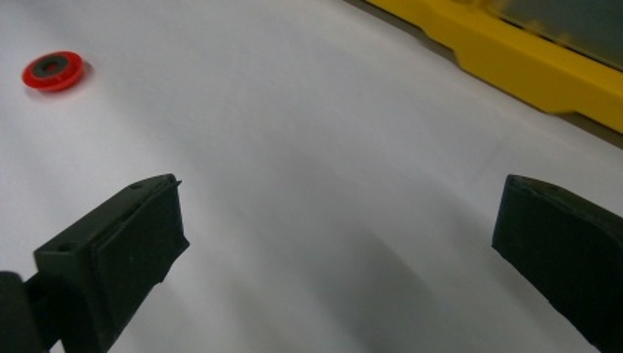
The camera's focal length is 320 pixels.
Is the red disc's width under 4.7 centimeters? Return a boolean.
true
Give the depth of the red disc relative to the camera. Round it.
16 centimeters
